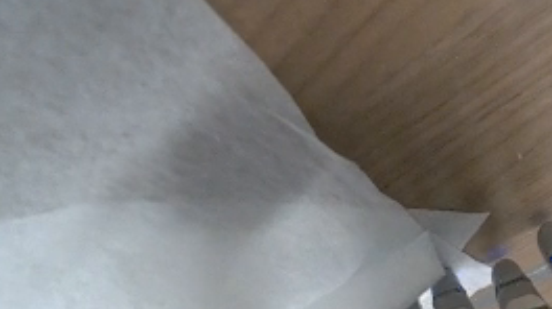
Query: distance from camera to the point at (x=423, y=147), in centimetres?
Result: about 15.2 centimetres
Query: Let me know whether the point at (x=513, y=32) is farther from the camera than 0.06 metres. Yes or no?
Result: yes
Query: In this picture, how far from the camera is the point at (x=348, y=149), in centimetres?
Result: about 15.0 centimetres
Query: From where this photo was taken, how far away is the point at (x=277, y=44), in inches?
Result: about 4.9 inches
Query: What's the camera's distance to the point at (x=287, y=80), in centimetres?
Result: about 13.1 centimetres
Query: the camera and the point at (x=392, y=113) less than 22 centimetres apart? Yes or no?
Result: yes
